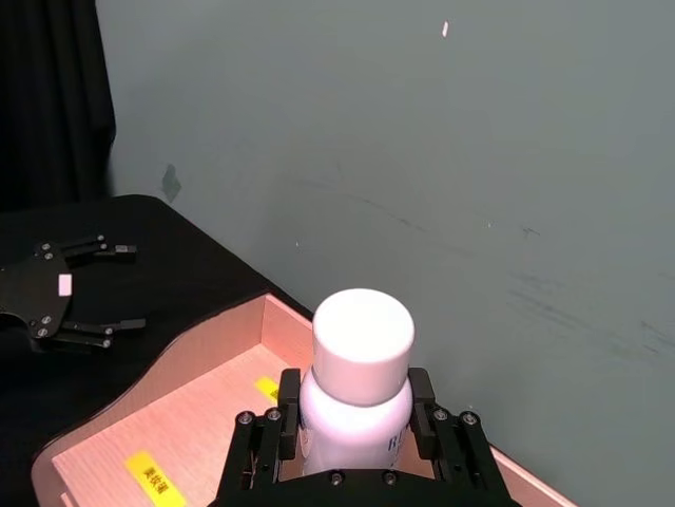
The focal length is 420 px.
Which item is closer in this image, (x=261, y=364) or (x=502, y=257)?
(x=261, y=364)

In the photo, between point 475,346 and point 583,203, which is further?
point 475,346

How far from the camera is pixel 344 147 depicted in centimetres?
47.5

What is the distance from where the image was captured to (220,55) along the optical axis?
58.0 cm

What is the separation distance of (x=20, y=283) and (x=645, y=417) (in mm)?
505

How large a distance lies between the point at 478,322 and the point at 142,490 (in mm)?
320

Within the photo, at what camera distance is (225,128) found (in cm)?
61.8

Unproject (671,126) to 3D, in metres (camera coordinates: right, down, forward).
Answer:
(0.229, -0.087, 0.280)

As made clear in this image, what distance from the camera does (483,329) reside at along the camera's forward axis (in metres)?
0.416

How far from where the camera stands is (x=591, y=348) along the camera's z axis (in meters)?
0.351

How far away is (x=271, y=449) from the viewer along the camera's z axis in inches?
4.92

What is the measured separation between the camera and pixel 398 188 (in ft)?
1.445

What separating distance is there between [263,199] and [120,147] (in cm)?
47.6

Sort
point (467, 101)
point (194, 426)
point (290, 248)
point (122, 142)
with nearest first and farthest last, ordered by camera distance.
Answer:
point (194, 426) < point (467, 101) < point (290, 248) < point (122, 142)

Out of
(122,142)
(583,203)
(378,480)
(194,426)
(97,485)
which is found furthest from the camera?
(122,142)

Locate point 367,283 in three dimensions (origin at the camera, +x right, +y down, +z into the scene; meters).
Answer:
(0.040, 0.036, 0.506)

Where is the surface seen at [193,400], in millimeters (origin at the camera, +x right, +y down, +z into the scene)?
(-106, 111, 313)

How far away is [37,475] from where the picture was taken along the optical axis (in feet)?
0.835

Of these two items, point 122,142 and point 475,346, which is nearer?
point 475,346

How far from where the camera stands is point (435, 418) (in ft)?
0.457

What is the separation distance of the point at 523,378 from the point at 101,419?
14.24 inches

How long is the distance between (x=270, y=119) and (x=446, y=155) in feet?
0.847

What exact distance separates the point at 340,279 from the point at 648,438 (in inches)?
13.45
